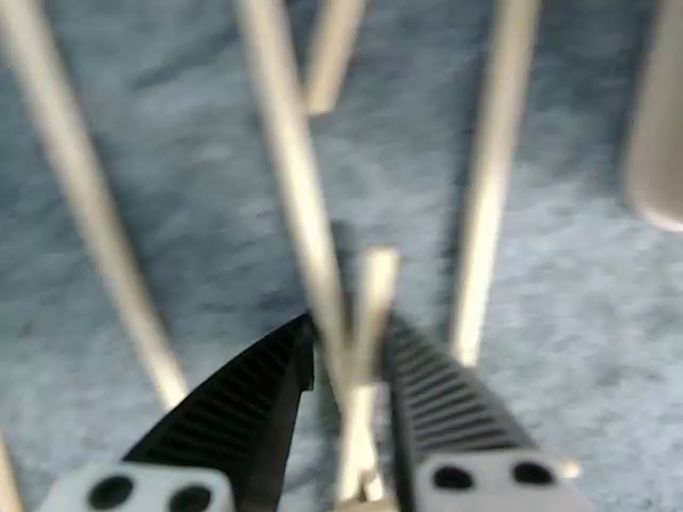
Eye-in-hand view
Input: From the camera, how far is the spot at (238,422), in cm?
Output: 9.3 cm
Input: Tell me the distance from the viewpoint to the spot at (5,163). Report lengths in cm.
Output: 10.1 cm
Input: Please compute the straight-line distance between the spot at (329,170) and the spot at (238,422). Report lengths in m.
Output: 0.054 m
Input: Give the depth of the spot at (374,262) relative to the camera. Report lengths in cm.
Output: 11.3 cm
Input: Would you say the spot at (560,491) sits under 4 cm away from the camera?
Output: No
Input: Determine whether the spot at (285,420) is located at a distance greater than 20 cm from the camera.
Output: No
